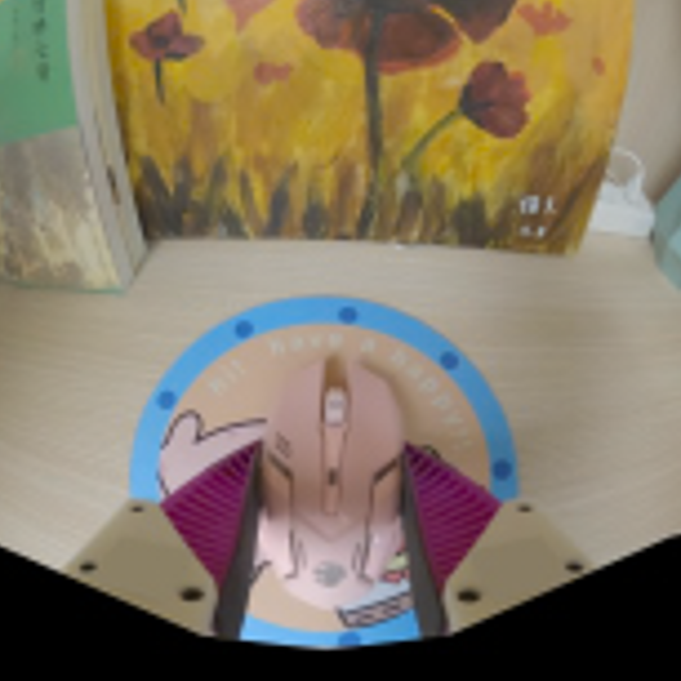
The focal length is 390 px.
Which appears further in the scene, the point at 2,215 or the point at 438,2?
the point at 2,215

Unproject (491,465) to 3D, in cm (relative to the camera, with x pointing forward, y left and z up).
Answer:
(19.9, -8.4, -7.1)

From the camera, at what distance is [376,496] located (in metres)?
0.151

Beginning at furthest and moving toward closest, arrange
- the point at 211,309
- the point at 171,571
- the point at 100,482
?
the point at 211,309, the point at 100,482, the point at 171,571

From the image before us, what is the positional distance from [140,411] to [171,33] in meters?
0.227

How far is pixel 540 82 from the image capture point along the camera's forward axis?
0.550 feet

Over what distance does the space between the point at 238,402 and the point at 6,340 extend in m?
0.214

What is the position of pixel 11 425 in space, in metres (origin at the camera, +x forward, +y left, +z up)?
(0.194, 0.231, -0.069)

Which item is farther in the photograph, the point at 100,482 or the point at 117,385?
the point at 117,385

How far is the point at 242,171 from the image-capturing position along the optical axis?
226 millimetres

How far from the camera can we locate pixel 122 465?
7.60 inches

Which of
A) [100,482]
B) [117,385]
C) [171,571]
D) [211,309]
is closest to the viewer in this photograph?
[171,571]

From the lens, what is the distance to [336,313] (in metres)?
0.244

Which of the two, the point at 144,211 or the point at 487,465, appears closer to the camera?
the point at 487,465

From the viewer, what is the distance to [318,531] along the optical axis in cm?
14.4

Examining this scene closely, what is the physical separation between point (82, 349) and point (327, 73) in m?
0.238

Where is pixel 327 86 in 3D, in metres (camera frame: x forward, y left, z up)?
(0.184, 0.006, 0.141)

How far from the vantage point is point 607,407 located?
21.5cm

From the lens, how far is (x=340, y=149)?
0.702 feet

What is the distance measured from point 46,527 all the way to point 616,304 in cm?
43.7

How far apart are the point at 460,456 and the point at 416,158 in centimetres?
17.6

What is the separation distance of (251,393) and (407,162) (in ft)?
0.546

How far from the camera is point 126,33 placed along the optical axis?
15.0cm
